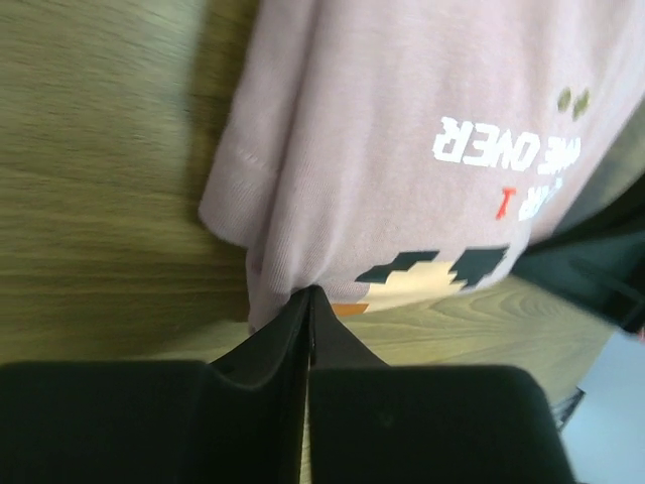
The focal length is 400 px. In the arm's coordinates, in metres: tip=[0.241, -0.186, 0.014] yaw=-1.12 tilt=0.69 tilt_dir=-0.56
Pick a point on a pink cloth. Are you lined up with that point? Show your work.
Pink cloth: pixel (408, 140)
Where the gripper would land if lowered straight down: (300, 281)
Gap right in the picture ≈ 0.032 m
Gap up in the picture ≈ 0.055 m
Picture right, in the arm's axes = (cos(yaw), sin(yaw)) = (cos(-1.12), sin(-1.12)) = (0.436, -0.900)
Picture up, in the arm's axes = (-sin(yaw), cos(yaw)) = (0.900, 0.436)
Move = gap right * picture right + gap up * picture up = 0.032 * (0.436, -0.900) + 0.055 * (0.900, 0.436) = (0.063, -0.005) m
Target = tip + move = (0.241, -0.186) + (0.063, -0.005) = (0.304, -0.191) m
Length of the move = sqrt(0.063^2 + (-0.005)^2) = 0.063 m
Lined up (within 0.02 m)? 0.063 >= 0.02, so no
